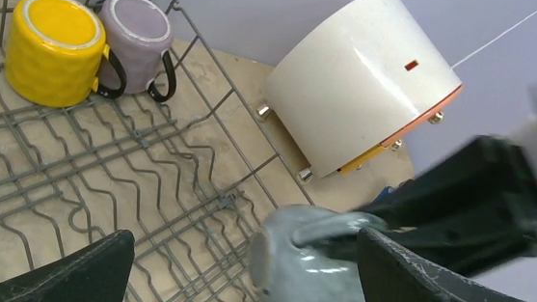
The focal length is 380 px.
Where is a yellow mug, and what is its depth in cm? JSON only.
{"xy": [58, 47], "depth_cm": 35.2}
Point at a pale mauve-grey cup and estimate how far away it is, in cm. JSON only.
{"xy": [304, 287], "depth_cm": 27.3}
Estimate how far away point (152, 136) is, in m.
0.484
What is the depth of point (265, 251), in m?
0.284
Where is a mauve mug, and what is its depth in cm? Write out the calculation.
Position in the image: (139, 31)
Endpoints: (117, 55), (173, 36)
Size in pixels = √((173 − 117)² + (55 − 36)²) = 59 px
True size ≈ 6.8 cm
Depth = focal length × true size / size in pixels = 380 × 6.8 / 59 = 43.8 cm
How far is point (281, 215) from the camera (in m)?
0.295
